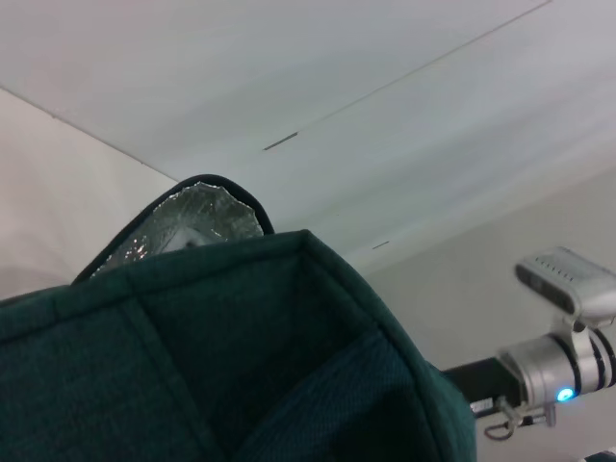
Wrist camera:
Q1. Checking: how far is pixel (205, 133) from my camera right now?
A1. I'd say 0.59 metres.

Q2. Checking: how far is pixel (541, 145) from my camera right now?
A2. I'd say 1.02 metres.

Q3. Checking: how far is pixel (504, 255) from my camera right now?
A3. I'd say 1.49 metres.

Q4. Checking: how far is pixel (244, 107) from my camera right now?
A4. I'd say 0.57 metres.

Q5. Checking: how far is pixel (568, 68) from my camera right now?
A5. I'd say 0.75 metres.

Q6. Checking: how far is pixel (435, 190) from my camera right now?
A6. I'd say 1.05 metres.

